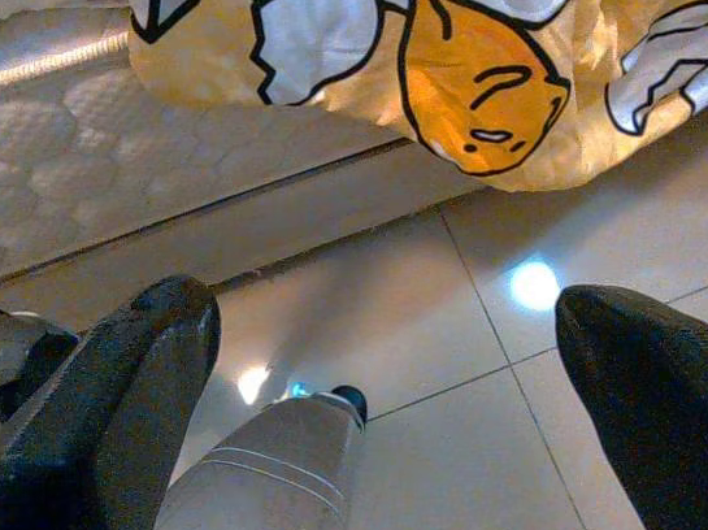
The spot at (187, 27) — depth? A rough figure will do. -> 0.31 m
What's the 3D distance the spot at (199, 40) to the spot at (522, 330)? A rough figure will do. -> 0.56 m
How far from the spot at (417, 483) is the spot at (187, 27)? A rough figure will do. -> 0.58 m
